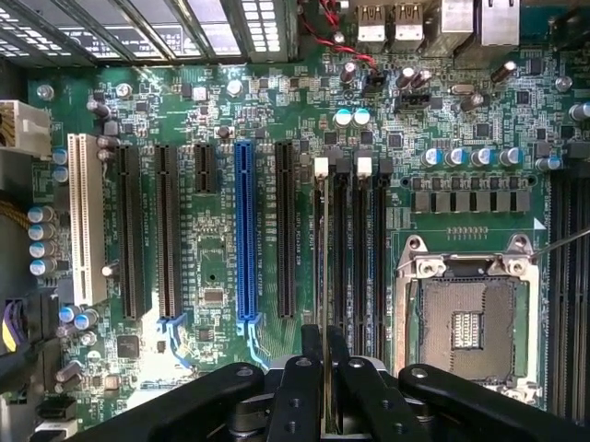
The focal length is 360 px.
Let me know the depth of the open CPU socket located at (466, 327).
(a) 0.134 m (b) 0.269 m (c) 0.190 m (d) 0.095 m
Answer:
c
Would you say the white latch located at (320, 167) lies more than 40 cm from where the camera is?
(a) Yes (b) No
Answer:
b
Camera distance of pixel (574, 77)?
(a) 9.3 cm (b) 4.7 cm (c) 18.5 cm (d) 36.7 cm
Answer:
c
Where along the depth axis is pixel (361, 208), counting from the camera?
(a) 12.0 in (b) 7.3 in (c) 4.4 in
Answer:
b
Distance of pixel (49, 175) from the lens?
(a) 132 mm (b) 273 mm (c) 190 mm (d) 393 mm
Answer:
c
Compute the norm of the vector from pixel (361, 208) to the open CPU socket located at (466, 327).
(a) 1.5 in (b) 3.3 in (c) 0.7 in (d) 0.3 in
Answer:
b
